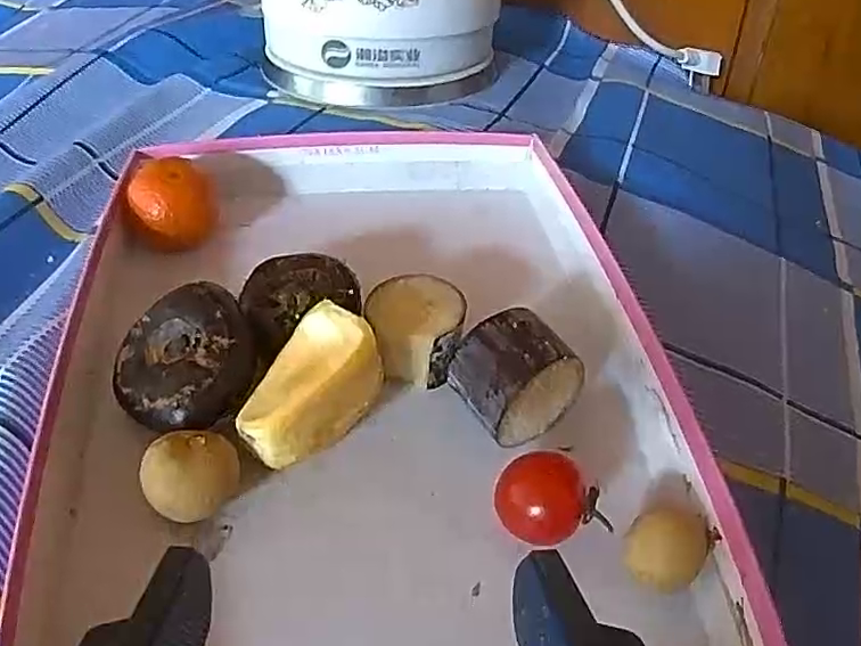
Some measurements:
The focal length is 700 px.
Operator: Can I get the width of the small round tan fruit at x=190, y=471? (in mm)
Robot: 28mm or so.
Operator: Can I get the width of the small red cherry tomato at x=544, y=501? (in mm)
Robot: 26mm or so.
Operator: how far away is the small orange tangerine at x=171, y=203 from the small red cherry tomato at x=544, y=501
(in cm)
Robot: Roughly 18.2cm in a straight line.
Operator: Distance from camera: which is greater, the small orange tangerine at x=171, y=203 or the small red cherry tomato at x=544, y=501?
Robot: That's the small orange tangerine.
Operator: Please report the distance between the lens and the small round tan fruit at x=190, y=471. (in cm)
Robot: Around 18.5cm.
